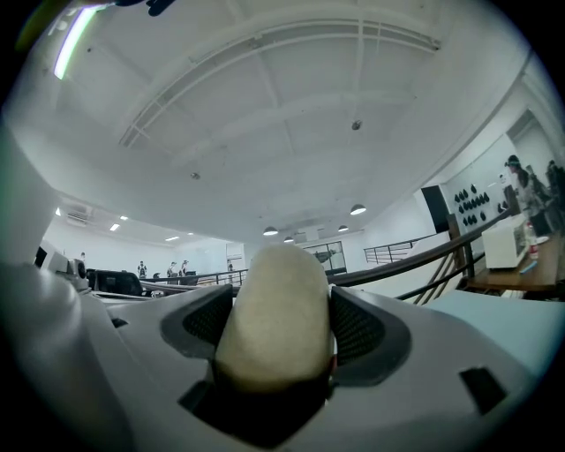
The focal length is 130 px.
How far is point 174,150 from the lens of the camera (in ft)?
6.868

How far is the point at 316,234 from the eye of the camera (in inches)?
250.85

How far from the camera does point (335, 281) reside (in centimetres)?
70.9

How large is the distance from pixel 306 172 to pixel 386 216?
3669 millimetres

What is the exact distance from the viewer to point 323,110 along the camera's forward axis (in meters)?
1.934

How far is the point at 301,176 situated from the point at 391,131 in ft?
8.200

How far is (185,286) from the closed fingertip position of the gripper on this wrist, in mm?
1347

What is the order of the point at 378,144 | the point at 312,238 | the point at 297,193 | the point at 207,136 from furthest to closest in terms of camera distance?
the point at 312,238 → the point at 297,193 → the point at 378,144 → the point at 207,136

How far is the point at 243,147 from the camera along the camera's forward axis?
249.9cm

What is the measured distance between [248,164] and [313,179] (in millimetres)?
1852

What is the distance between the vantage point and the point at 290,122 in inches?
84.24

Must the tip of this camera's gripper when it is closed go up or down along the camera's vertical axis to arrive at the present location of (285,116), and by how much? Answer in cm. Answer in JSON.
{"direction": "up", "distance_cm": 198.5}

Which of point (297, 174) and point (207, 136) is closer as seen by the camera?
point (207, 136)

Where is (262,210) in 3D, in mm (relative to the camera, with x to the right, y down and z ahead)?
(-755, -482, 4832)

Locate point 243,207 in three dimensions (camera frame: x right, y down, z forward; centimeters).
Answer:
(-136.6, -56.9, 442.3)

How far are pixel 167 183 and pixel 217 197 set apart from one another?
146.4cm

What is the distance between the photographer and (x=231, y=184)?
3.406 m

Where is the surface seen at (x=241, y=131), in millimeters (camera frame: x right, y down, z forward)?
(-793, -1745, 2181)

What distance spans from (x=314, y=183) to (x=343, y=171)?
900mm

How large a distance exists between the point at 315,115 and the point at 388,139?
75.86 inches

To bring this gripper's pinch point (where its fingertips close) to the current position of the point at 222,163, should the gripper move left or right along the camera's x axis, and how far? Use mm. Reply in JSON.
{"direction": "left", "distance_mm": 1369}

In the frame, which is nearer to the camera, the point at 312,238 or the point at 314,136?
the point at 314,136

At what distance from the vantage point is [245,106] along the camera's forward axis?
1.764m

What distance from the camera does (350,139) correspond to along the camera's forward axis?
2.501m

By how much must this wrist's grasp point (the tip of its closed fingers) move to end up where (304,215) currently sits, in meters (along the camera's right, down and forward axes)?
(0.903, -0.388, 5.540)

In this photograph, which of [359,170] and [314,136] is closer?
[314,136]

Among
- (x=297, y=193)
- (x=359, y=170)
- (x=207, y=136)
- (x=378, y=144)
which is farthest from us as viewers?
(x=297, y=193)
